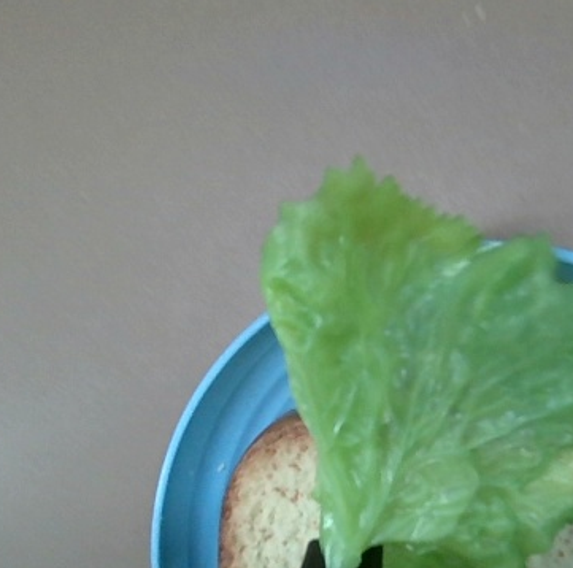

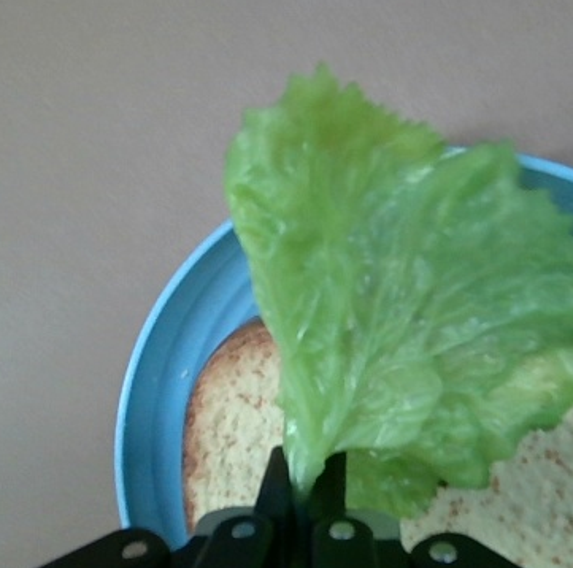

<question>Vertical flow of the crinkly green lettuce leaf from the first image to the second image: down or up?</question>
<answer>up</answer>
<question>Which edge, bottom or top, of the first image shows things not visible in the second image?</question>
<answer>top</answer>
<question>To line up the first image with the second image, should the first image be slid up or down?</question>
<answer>up</answer>
